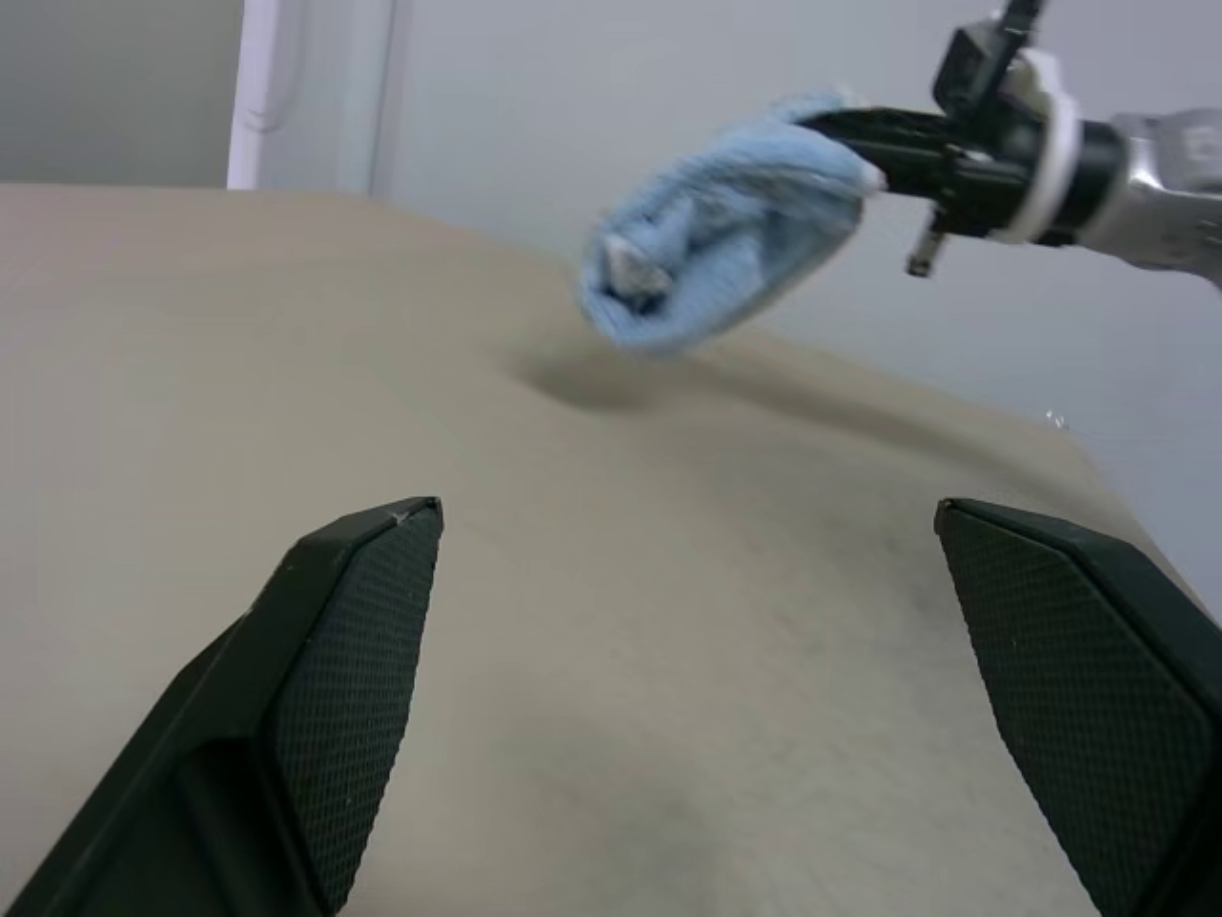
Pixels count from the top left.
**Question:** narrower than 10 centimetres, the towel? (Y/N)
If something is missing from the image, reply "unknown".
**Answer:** Y.

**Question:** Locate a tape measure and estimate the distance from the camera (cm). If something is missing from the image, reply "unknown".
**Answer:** unknown

